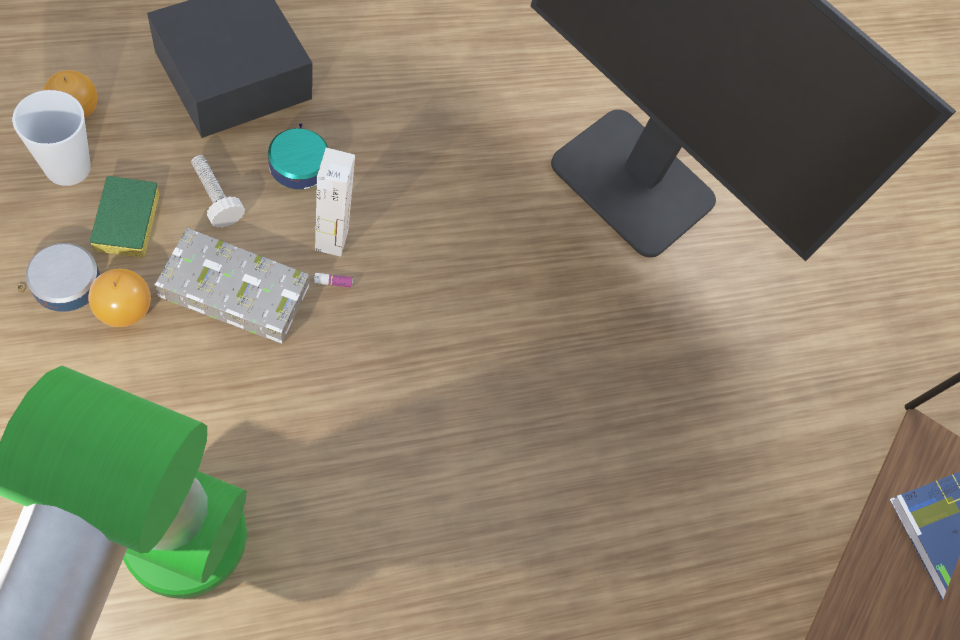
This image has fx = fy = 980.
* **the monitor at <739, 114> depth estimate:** 1.22 m
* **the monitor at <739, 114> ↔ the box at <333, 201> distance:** 0.52 m
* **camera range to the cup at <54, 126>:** 1.30 m
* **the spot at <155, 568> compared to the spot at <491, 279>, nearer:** the spot at <155, 568>
